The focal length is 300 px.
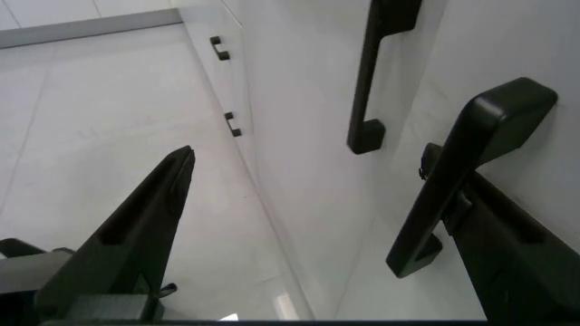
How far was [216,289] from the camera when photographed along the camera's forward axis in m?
0.685

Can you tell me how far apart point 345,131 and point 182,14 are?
155.4 centimetres

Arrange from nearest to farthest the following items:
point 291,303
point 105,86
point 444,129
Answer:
point 444,129
point 291,303
point 105,86

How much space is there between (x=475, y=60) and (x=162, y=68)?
1.563 meters

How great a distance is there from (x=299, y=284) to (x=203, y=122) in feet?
2.339

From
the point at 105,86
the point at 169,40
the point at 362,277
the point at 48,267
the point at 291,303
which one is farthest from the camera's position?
the point at 169,40

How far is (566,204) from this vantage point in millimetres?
93

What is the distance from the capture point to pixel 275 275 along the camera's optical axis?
69.9 cm

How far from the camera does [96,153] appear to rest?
103.3 cm

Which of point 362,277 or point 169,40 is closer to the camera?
point 362,277

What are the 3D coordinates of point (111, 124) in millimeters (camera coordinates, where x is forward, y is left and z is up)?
(1144, 684, 154)

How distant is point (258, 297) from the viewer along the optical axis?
66.6 centimetres

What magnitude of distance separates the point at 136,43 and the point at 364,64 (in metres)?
1.872

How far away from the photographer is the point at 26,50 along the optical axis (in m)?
1.677

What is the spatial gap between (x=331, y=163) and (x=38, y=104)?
4.980 feet

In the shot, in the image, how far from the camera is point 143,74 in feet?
4.626

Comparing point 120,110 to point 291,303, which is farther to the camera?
point 120,110

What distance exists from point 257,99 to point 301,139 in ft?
0.684

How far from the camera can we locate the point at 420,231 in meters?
0.122

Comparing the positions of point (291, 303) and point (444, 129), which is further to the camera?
point (291, 303)

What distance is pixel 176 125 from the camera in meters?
1.119

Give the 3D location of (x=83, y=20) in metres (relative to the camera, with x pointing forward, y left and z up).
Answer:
(1.555, 1.077, 0.764)

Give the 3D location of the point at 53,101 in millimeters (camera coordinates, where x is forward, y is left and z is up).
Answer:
(1278, 1019, 271)
